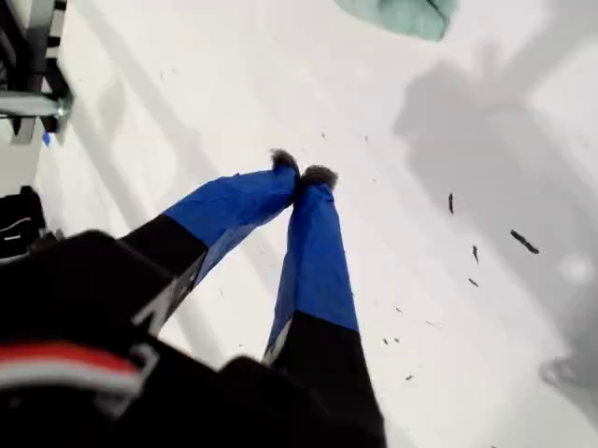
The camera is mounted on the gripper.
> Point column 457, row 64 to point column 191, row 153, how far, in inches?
11.1 inches.
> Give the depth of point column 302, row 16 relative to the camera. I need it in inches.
12.1 inches.
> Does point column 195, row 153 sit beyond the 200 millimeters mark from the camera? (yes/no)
Yes.
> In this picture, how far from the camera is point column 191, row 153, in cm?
44.8 centimeters.
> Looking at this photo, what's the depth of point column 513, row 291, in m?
0.236 meters.
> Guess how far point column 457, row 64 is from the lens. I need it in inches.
9.3 inches.
